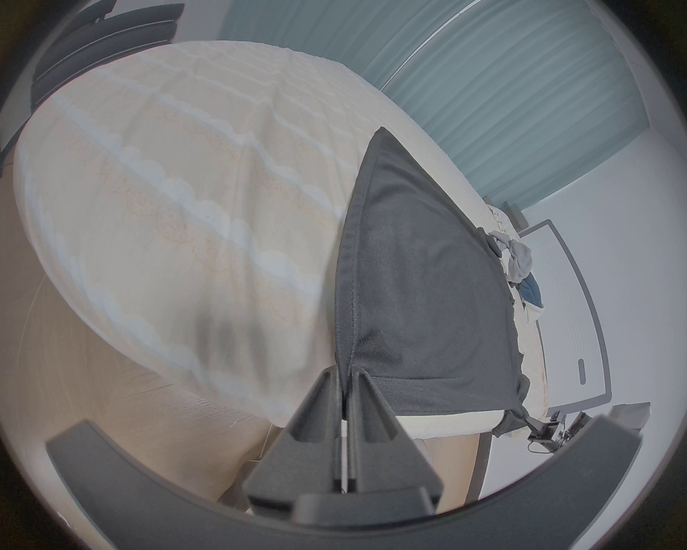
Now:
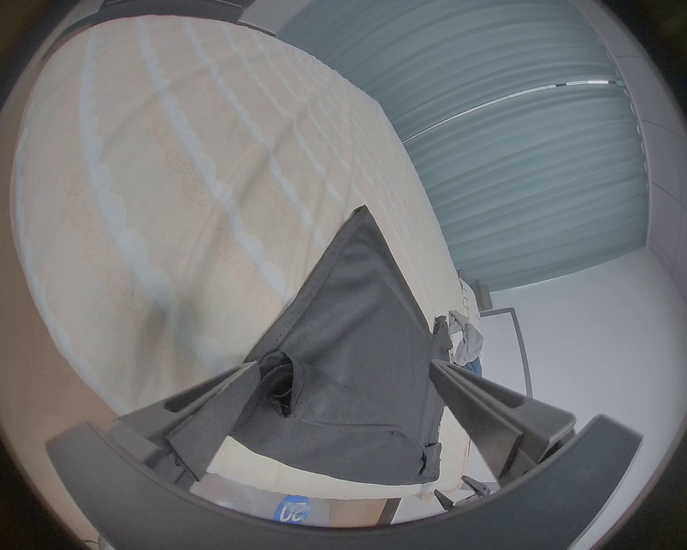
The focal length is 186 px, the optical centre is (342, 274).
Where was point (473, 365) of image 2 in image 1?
[528, 282]
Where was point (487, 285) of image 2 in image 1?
[516, 204]
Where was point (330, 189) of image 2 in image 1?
[335, 129]
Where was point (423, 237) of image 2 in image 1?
[437, 165]
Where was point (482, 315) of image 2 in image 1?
[521, 235]
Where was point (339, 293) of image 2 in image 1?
[383, 206]
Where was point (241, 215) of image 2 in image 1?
[269, 153]
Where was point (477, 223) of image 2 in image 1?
[484, 143]
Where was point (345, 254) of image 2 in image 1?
[373, 175]
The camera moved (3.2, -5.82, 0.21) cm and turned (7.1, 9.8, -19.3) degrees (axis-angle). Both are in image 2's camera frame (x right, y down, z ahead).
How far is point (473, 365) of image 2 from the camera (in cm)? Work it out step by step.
Match in image 1: (528, 282)
Lens distortion: too large to triangulate
Estimated depth ≈ 76.7 cm
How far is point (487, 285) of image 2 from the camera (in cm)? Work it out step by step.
Match in image 1: (516, 204)
Lens distortion: too large to triangulate
Estimated depth ≈ 169.3 cm
